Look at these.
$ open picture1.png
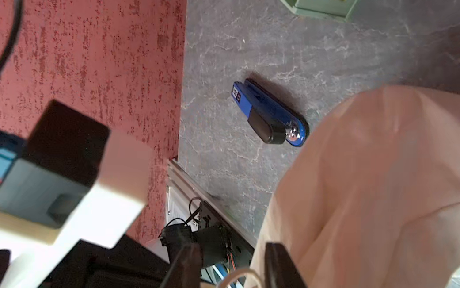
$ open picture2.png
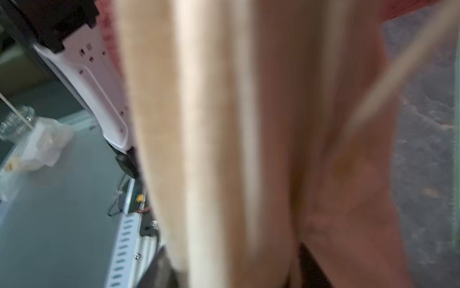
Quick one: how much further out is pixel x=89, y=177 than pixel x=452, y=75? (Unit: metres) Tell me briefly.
Taking pixel x=452, y=75 as the reference, pixel x=89, y=177 is farther away by 0.199 meters.
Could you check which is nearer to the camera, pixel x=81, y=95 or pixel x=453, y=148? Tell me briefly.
In the comparison between pixel x=81, y=95 and pixel x=453, y=148, the closer to the camera is pixel x=81, y=95.
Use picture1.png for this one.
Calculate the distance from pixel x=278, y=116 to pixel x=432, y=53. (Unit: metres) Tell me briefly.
A straight line from pixel x=278, y=116 to pixel x=432, y=53 would be 0.202 meters long.
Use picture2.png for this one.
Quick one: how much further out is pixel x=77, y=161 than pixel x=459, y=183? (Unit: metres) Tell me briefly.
Along the optical axis, pixel x=77, y=161 is offset behind pixel x=459, y=183 by 0.427 meters.
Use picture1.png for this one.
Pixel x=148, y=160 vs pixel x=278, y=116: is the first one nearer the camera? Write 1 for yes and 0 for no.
1
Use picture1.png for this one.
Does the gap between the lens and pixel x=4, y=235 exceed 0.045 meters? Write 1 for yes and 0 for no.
1
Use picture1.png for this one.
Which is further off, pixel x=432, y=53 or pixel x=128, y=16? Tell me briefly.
Depth comparison of pixel x=432, y=53 and pixel x=128, y=16: the farther is pixel x=128, y=16.
